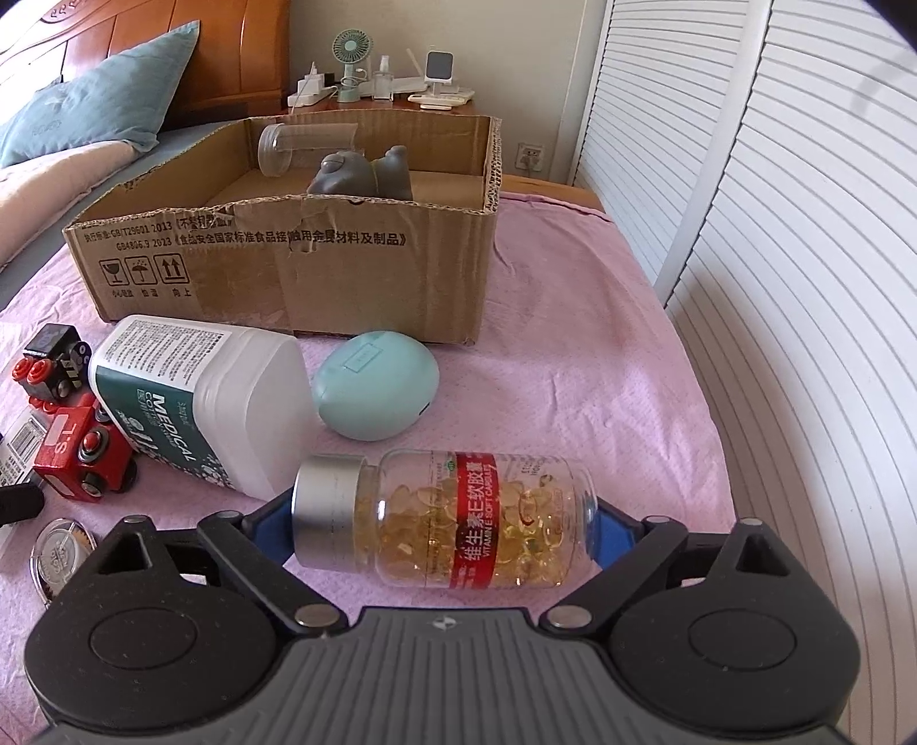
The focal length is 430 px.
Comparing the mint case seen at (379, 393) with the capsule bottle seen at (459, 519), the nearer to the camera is the capsule bottle.
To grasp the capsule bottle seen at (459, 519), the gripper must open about 4 centimetres.
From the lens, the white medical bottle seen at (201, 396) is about 12 centimetres away.
